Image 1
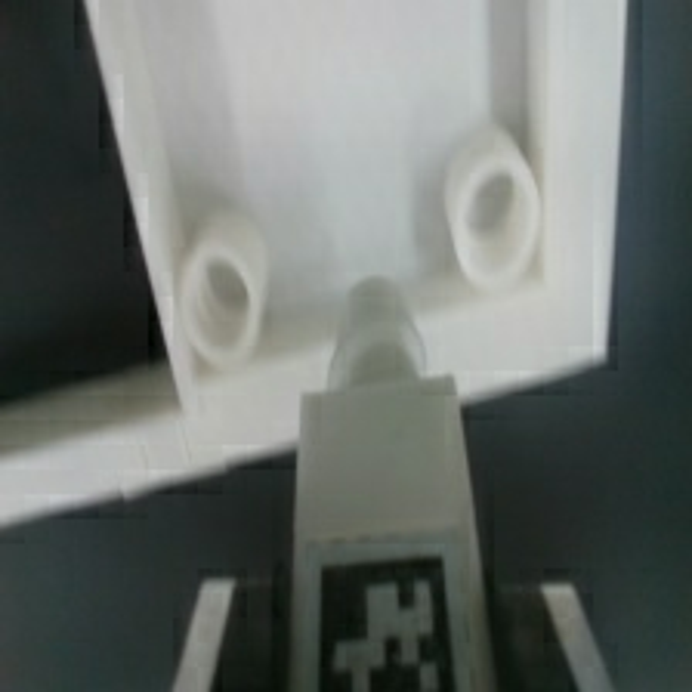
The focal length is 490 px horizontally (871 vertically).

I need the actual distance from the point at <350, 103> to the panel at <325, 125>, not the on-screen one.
0.5 inches.
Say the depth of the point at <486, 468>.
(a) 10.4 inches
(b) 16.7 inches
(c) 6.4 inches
a
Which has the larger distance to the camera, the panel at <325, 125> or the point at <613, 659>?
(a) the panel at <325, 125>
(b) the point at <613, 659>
b
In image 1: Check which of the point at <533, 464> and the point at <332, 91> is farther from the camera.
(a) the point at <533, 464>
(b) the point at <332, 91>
a
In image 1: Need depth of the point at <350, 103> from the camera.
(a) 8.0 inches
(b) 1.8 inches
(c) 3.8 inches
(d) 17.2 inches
a
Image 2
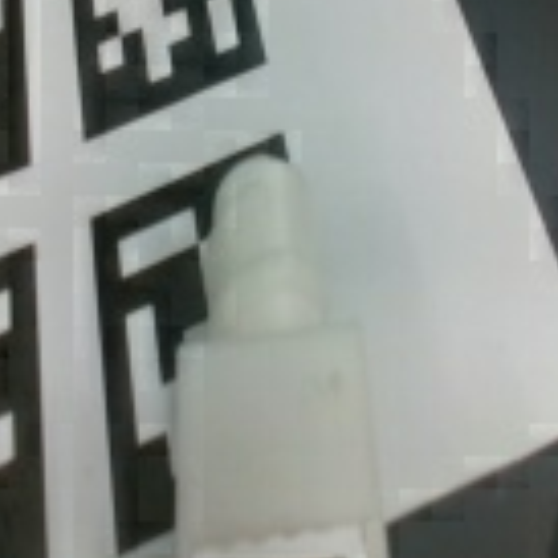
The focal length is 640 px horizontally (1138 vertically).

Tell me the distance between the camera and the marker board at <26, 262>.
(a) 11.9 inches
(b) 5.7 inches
b
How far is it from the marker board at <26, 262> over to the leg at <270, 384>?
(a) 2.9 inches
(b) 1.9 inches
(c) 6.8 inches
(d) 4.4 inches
a
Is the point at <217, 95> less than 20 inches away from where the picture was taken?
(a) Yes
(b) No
a
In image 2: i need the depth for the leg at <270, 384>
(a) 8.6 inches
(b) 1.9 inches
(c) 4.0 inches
c
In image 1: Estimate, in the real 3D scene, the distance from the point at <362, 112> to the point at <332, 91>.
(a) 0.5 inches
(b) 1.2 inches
a
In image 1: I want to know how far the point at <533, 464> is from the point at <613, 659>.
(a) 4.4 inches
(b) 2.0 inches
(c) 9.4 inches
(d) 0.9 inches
a
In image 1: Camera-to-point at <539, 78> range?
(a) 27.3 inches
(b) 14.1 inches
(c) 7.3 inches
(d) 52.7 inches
c
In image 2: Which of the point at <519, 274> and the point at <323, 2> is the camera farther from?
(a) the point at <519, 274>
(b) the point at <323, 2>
b
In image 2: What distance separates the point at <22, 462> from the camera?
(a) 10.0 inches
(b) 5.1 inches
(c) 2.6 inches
b
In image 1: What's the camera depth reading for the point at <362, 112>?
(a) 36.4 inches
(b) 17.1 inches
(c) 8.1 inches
c
